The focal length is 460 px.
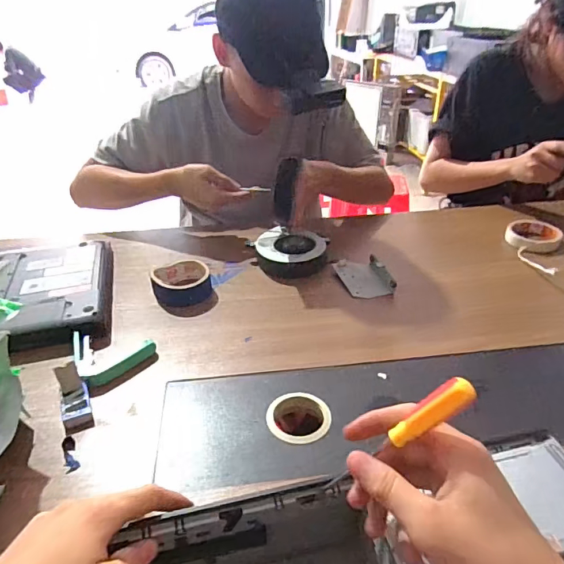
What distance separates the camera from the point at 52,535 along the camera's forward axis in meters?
0.25

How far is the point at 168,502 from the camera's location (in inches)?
12.33

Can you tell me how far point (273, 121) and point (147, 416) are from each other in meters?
0.68

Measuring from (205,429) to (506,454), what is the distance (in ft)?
0.97

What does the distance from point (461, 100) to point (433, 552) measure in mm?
1168

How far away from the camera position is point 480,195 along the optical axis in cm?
112.9

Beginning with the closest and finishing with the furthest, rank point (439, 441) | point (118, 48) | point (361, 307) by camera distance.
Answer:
point (439, 441) < point (361, 307) < point (118, 48)

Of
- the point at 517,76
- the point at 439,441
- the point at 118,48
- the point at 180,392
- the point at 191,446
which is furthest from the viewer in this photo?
the point at 517,76

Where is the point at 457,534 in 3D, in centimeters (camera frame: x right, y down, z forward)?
(9.0, 12.9, 23.4)

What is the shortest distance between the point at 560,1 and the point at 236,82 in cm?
67.0

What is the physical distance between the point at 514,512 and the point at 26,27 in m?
1.00

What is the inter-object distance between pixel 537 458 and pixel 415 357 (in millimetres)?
272

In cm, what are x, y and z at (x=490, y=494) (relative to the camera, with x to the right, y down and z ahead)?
(11.0, 11.3, 24.2)

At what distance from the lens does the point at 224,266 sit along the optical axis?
758mm

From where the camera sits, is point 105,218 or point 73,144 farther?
point 105,218

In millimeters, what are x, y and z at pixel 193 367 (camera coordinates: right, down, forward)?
(-110, 106, 569)

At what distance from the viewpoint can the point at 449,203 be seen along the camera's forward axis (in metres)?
1.24

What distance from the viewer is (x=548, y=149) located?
34.03 inches

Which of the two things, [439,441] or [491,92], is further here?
[491,92]

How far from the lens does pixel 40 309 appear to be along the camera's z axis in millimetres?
610

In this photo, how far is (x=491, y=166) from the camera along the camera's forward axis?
99.2 centimetres

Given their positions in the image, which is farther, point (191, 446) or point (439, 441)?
point (191, 446)

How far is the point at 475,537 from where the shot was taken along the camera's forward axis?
23.1 cm
